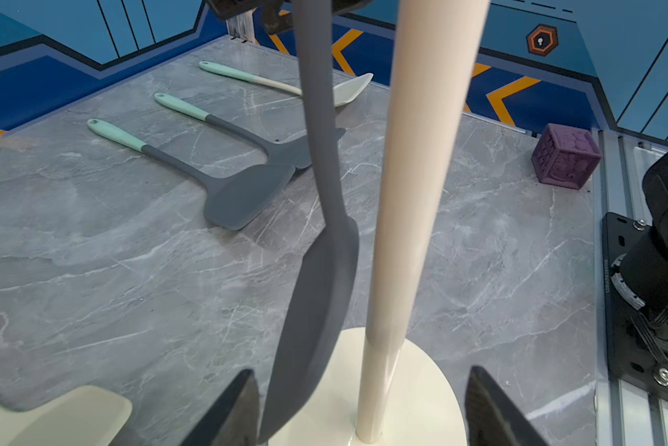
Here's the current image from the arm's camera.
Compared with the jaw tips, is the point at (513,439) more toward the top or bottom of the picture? bottom
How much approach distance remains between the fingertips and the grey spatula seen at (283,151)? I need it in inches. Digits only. 14.9
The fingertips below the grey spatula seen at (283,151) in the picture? yes
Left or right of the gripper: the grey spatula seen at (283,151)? left
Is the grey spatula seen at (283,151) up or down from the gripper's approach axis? down
